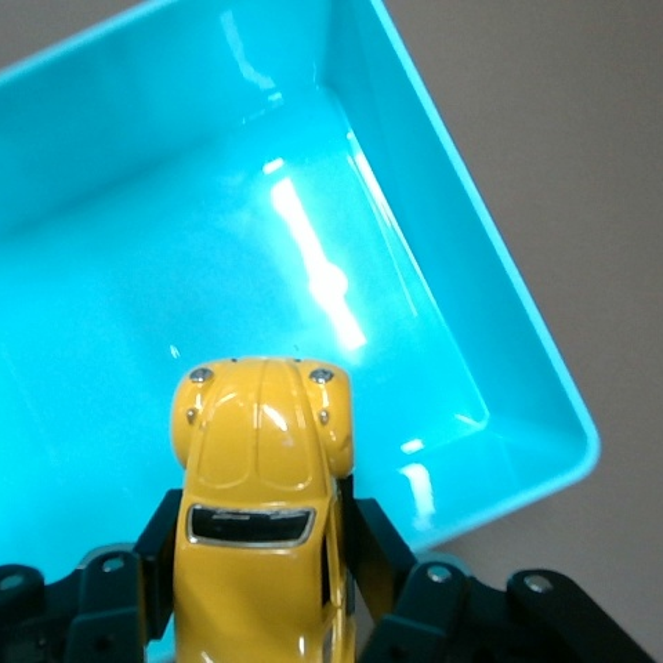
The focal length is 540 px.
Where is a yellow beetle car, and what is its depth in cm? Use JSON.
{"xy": [258, 484], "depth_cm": 13.0}
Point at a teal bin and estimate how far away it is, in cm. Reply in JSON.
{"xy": [69, 304], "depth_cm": 31.4}
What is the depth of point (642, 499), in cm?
29.1
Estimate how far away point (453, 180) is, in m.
0.21
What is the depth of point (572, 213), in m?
0.30
